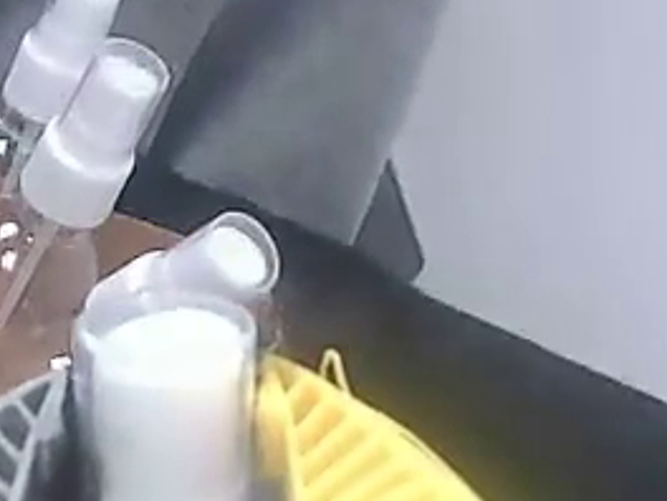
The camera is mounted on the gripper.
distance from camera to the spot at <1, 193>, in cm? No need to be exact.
31 centimeters
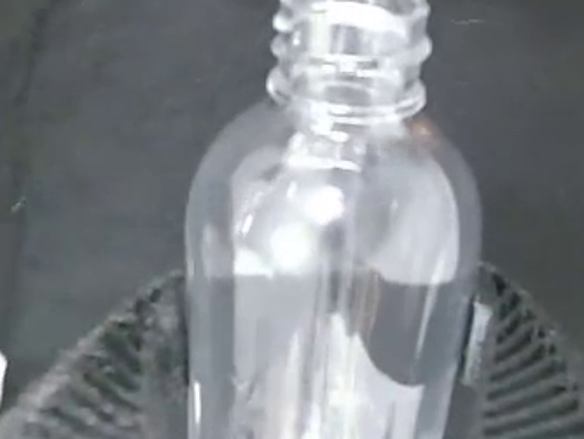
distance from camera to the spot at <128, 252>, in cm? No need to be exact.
22 centimeters
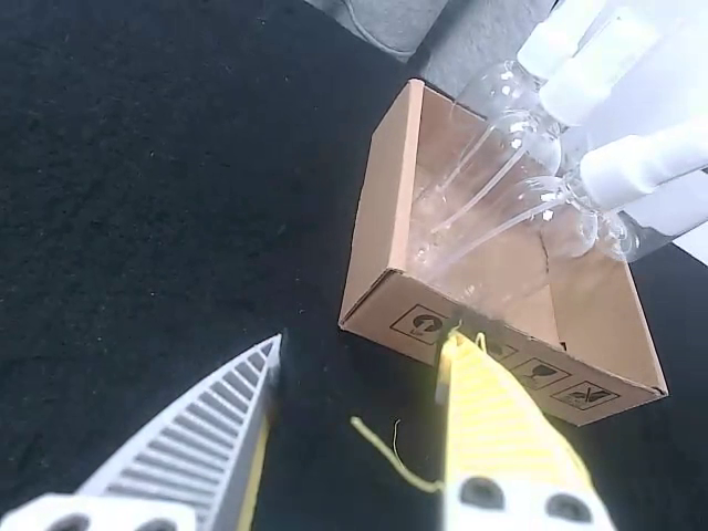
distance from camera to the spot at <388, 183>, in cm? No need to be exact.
25 centimeters
